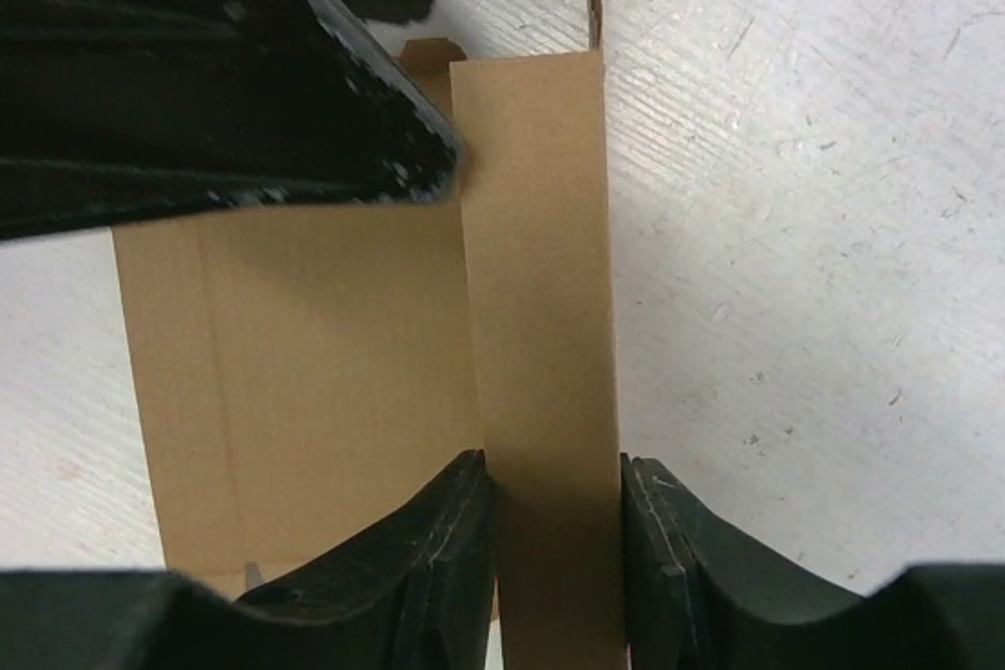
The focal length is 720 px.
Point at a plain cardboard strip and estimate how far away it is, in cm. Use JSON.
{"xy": [531, 114], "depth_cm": 11.1}
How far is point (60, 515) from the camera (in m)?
0.225
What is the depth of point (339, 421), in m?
0.208
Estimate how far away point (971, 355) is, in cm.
19.3
